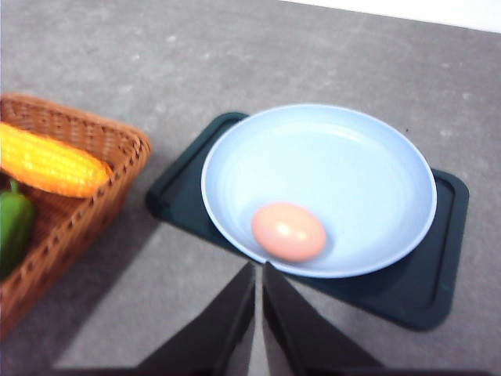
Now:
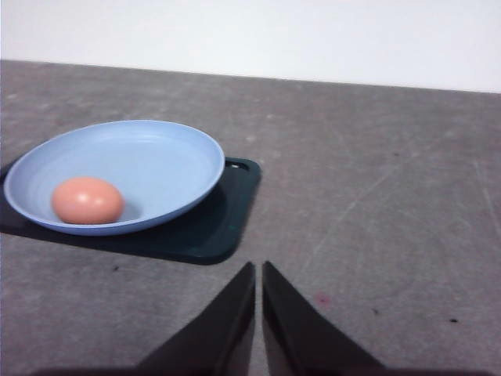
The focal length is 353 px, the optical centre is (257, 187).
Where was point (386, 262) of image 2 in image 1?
out of view
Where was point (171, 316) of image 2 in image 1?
out of view
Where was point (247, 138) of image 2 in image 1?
[441, 132]
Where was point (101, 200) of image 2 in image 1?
[304, 237]
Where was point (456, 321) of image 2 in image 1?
out of view
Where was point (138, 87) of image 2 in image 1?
[299, 33]
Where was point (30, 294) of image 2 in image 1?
hidden
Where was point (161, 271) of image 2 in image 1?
[363, 327]
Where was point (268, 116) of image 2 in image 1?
[465, 95]
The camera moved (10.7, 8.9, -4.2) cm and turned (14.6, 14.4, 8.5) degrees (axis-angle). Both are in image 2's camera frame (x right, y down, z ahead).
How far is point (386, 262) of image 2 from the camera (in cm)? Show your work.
Match in image 1: out of view, so can't triangulate
Depth by eye ≈ 29.1 cm
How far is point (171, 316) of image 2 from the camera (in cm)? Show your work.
Match in image 1: out of view, so can't triangulate
Depth by eye ≈ 24.1 cm
